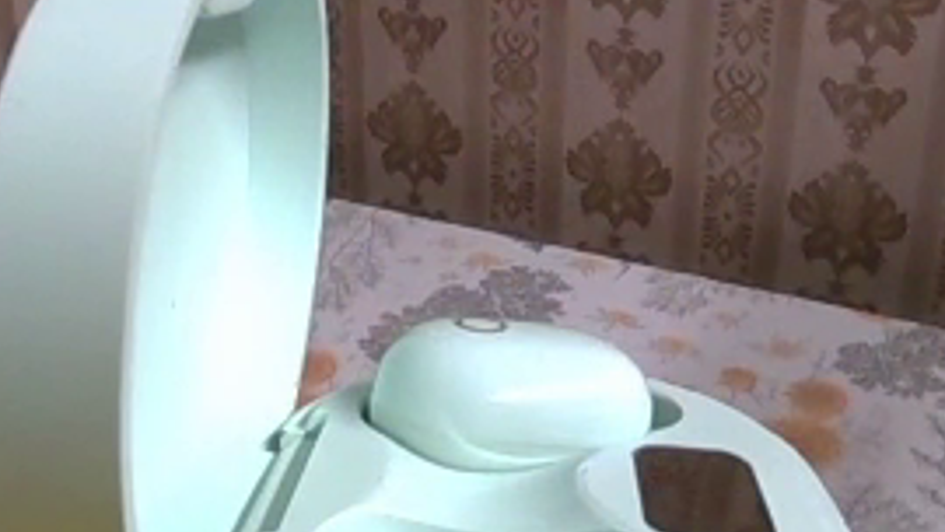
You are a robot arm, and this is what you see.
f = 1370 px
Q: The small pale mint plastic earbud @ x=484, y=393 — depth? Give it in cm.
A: 9.5 centimeters.
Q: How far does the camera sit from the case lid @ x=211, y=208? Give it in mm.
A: Roughly 98 millimeters.
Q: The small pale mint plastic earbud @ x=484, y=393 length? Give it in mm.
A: Around 20 millimeters long.
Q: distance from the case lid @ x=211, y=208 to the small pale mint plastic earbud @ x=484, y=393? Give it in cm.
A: ~2.4 centimeters
